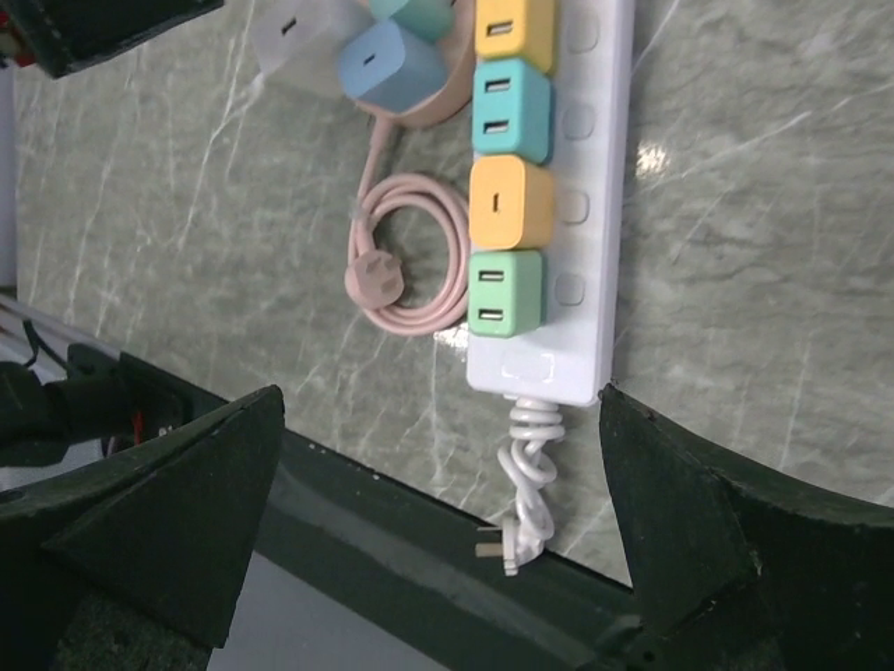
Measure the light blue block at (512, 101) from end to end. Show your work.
Real span ≈ 4.0 cm
Opposite edges: (512, 59), (512, 153)
Span in pixels = 153 − 59 = 94 px
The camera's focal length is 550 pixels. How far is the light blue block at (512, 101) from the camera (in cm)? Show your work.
Distance from the camera = focal length × real span / span in pixels = 550 × 4.0 / 94 = 23.4 cm
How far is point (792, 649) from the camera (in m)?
0.07
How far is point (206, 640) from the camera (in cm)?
10.5
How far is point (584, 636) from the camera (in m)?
0.33
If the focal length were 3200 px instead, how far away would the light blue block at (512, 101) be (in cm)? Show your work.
Distance from the camera = focal length × real span / span in pixels = 3200 × 4.0 / 94 = 136.2 cm
